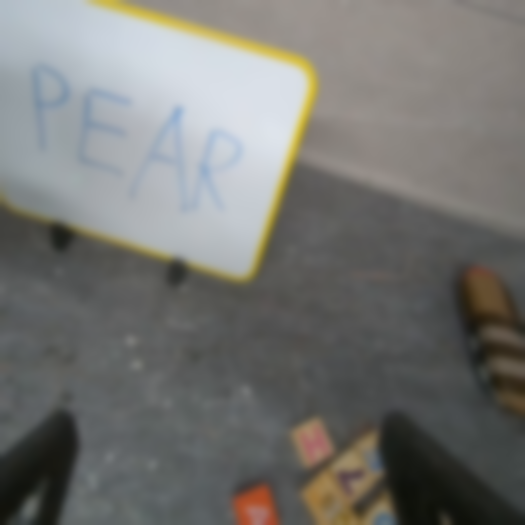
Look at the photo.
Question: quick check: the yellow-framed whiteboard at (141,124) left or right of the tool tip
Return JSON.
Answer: {"result": "left"}

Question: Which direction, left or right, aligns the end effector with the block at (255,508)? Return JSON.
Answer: {"result": "right"}

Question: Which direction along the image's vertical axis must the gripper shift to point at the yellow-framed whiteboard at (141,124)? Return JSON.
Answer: {"result": "up"}

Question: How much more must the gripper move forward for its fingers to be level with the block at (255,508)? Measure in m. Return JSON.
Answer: {"result_m": 0.076}

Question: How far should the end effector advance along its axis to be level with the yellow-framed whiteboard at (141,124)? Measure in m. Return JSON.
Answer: {"result_m": 0.240}

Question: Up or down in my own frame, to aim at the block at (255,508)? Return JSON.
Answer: {"result": "down"}

